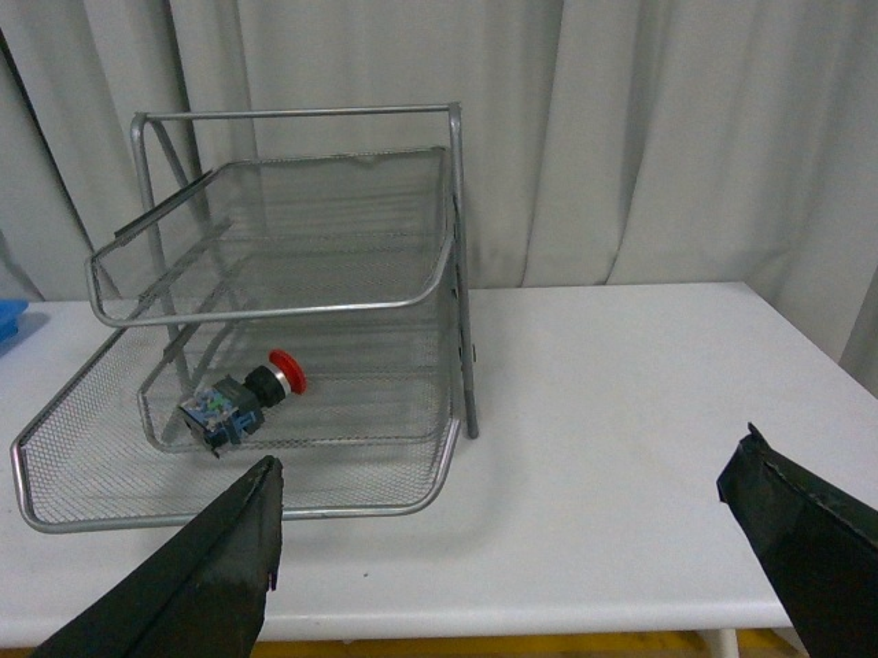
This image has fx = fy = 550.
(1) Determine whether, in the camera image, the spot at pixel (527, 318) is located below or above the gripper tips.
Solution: Above.
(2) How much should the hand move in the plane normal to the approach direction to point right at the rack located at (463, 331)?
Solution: 1.0 cm to the right; 14.9 cm down.
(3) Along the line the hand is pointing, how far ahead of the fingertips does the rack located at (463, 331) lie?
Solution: Approx. 31.0 cm.
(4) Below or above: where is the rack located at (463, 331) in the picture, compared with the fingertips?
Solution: Above.
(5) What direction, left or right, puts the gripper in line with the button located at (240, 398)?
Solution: Left.
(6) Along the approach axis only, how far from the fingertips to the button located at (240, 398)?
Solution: Approx. 21.9 cm.
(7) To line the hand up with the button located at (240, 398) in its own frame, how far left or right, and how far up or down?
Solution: 14.2 cm to the left; 15.0 cm down.
